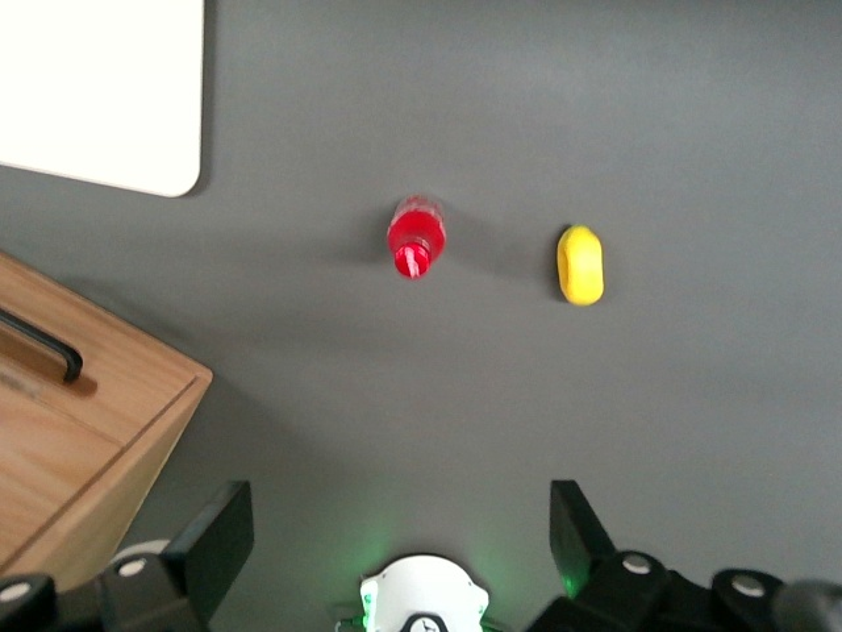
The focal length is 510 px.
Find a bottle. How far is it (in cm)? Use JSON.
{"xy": [415, 237], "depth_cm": 38.9}
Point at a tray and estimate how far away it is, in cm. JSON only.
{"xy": [98, 84], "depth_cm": 50.3}
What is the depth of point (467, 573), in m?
0.731
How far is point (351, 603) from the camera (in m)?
0.759
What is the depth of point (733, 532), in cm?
69.6
